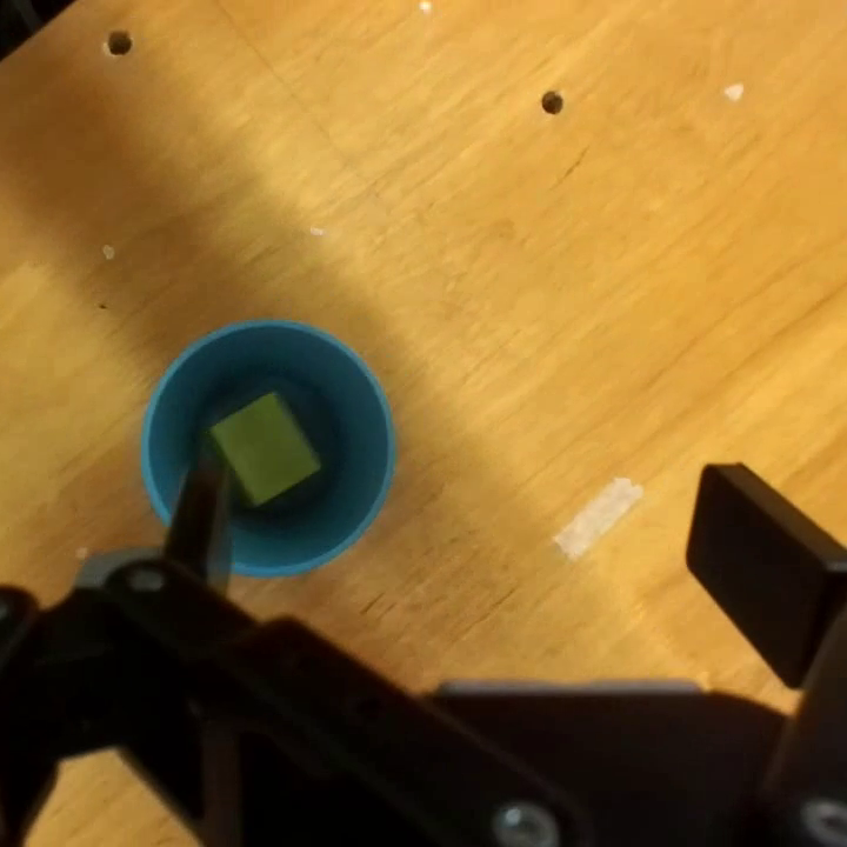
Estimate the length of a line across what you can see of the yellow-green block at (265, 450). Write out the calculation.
Physical size: about 3.1 cm
Edge pixels: (241, 408), (288, 488)
Size in pixels = sqrt((288 - 241)^2 + (488 - 408)^2) = 93 px
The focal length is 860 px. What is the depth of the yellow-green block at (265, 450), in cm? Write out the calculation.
Distance = focal length * physical size / size in pixels = 860 * 3.1 / 93 = 28.7 cm
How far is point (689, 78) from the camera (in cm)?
35.3
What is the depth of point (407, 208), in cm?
34.5
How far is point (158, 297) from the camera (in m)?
0.338
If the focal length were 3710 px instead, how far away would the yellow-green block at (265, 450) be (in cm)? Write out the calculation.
Distance = focal length * physical size / size in pixels = 3710 * 3.1 / 93 = 123.7 cm
